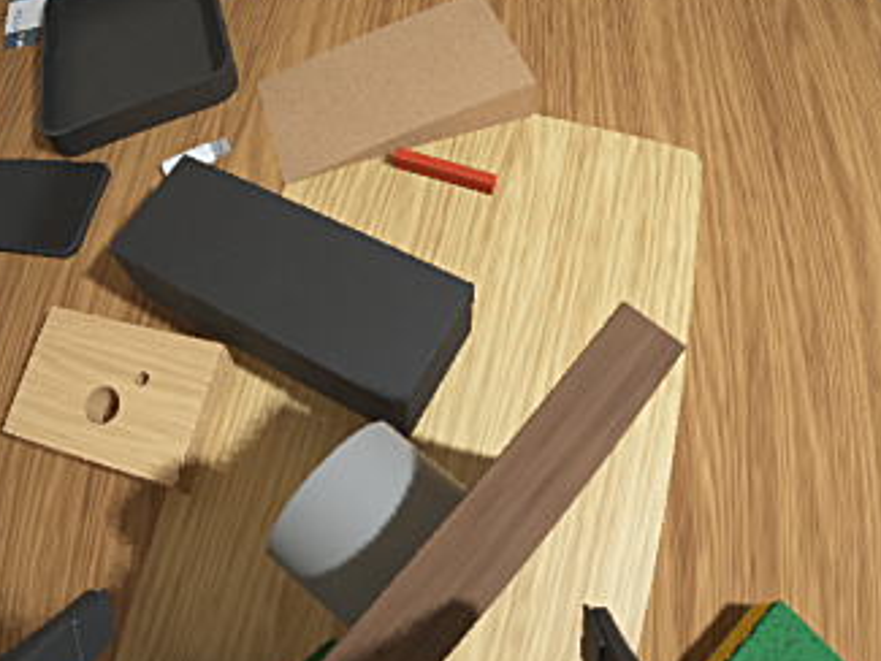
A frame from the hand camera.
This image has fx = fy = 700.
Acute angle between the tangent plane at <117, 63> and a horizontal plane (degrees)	0
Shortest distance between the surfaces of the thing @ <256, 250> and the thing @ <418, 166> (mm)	78
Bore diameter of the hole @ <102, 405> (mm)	22
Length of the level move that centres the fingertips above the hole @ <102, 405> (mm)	197
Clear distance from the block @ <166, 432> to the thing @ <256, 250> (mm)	6
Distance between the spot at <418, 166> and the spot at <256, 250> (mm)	127
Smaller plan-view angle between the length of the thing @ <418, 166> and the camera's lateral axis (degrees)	20
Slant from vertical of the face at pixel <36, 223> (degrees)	90
